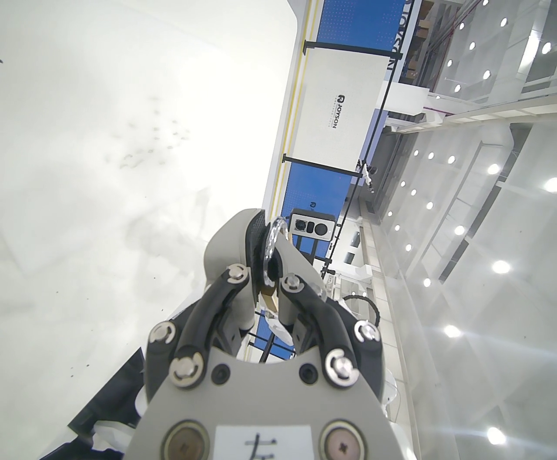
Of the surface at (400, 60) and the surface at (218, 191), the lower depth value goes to the surface at (218, 191).
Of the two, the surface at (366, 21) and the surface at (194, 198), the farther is the surface at (366, 21).
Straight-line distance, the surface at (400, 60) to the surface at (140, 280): 3.597 m.
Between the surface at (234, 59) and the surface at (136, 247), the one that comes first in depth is the surface at (136, 247).
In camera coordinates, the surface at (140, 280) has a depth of 0.290 m.
